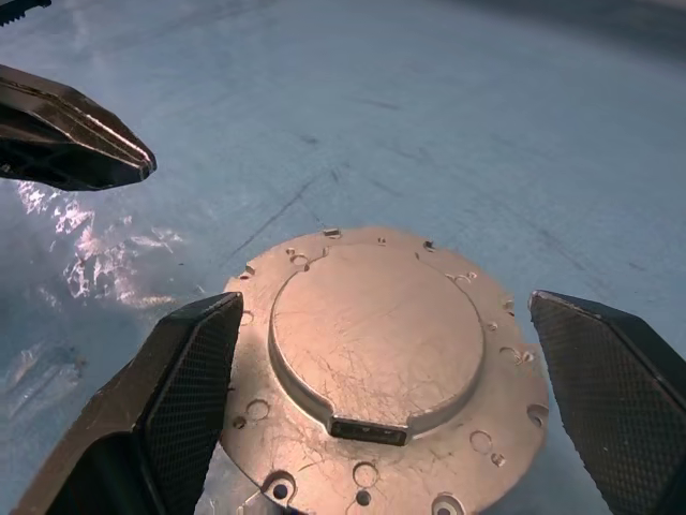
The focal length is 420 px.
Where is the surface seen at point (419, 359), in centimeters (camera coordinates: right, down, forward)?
(1.7, 2.2, 9.0)

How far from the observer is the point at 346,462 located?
79mm

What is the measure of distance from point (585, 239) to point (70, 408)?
0.218 m

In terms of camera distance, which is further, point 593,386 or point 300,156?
point 300,156

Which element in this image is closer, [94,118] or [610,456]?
[610,456]

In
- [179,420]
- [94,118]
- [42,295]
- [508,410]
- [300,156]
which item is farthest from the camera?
[300,156]

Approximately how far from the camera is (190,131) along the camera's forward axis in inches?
10.81

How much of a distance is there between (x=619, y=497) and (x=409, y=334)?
1.78 inches

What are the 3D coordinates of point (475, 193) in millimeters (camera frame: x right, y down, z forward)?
(71, -33, 219)

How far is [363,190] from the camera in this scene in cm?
22.2

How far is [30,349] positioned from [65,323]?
0.015 m

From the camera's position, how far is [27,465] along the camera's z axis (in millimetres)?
131

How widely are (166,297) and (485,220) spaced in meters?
0.149

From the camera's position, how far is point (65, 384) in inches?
5.89

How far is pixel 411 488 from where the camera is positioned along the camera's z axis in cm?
7.6

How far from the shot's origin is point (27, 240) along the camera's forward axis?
0.206m

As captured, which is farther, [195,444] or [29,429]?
[29,429]

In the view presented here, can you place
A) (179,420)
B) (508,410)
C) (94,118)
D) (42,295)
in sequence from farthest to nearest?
(42,295), (94,118), (508,410), (179,420)

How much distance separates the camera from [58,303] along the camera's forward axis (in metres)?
0.177

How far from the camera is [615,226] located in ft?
0.643

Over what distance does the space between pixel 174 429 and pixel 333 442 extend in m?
0.031

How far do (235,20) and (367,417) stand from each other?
45.5cm

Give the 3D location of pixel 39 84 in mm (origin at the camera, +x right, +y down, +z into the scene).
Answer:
(-86, -50, 121)
